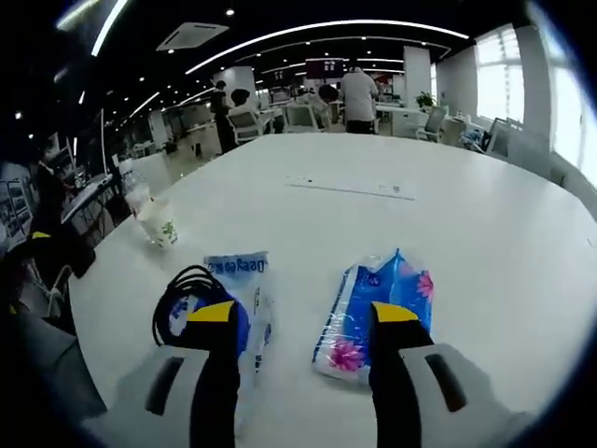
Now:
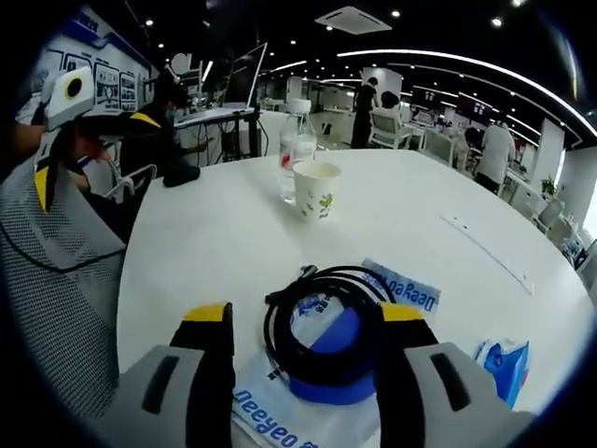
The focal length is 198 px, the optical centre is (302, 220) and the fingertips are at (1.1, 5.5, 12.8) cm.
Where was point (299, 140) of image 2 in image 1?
[136, 193]
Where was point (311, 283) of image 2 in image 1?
[170, 293]
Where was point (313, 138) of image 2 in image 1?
[145, 184]
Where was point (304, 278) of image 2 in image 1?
[166, 294]
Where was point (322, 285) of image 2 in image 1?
[179, 291]
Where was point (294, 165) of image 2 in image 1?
[138, 215]
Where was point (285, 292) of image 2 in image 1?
[158, 309]
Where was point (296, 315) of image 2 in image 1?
[173, 319]
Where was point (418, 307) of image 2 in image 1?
[253, 273]
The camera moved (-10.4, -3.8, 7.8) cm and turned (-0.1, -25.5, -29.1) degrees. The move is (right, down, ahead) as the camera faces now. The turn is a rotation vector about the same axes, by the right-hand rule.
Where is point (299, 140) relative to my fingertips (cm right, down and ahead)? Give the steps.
Same point in image 1: (136, 193)
Lens distortion: too large to triangulate
Depth ≈ 28.6 cm
Right of the camera ≈ -0.4 cm
Down from the camera ≈ -12.3 cm
Offset = (right, down, depth) - fingertips = (-0.4, -12.3, 28.6) - (1.1, 5.5, 12.8) = (-1.5, -17.8, 15.8) cm
Between the fingers? no
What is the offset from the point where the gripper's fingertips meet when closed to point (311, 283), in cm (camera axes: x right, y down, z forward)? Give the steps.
Same point in image 1: (170, 293)
Lens distortion: too large to triangulate
Depth ≈ 18.7 cm
Right of the camera ≈ 0.8 cm
Down from the camera ≈ 6.1 cm
Offset = (right, down, depth) - fingertips = (0.8, 6.1, 18.7) - (1.1, 5.5, 12.8) = (-0.3, 0.6, 5.9) cm
Between the fingers? no
